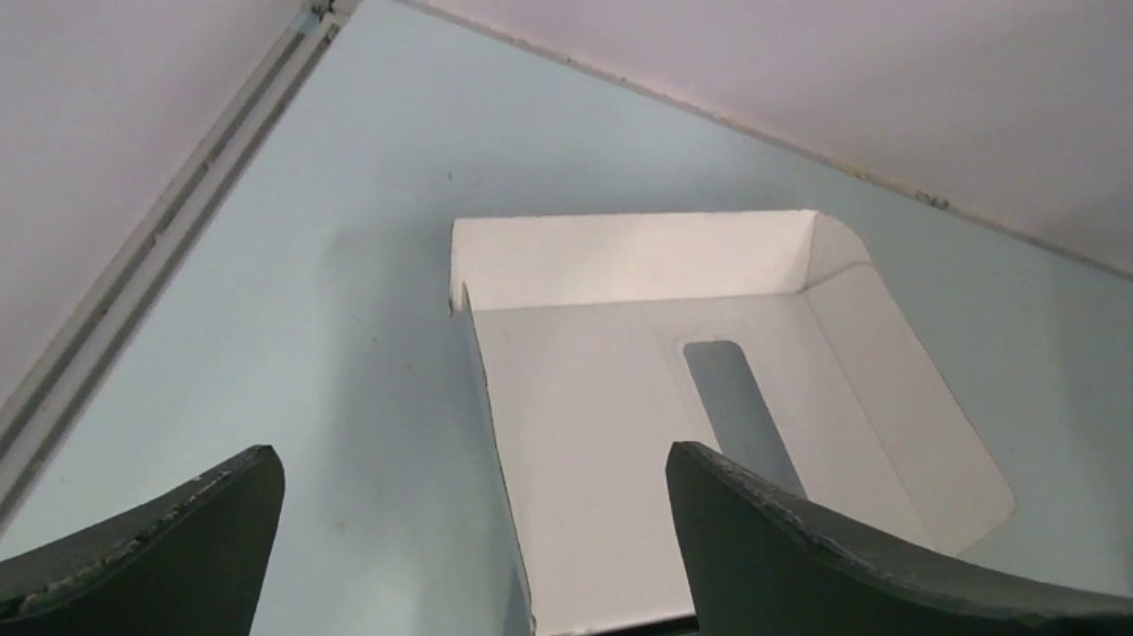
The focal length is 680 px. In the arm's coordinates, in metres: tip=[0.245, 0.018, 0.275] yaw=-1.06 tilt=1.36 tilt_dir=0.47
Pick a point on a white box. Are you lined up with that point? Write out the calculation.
White box: pixel (626, 393)
Spot straight below the gripper: (401, 627)
Gap right in the picture ~ 0.131 m
Gap up in the picture ~ 0.136 m
Picture right, in the arm's axes = (cos(yaw), sin(yaw)) = (cos(-1.06), sin(-1.06)) = (0.489, -0.872)
Picture up, in the arm's axes = (-sin(yaw), cos(yaw)) = (0.872, 0.489)
Move = gap right * picture right + gap up * picture up = 0.131 * (0.489, -0.872) + 0.136 * (0.872, 0.489) = (0.183, -0.048) m
Target = tip + move = (0.245, 0.018) + (0.183, -0.048) = (0.428, -0.030) m
Distance to move = sqrt(0.183**2 + (-0.048)**2) = 0.189 m
Lined up (within 0.02 m)? 0.189 >= 0.02, so no
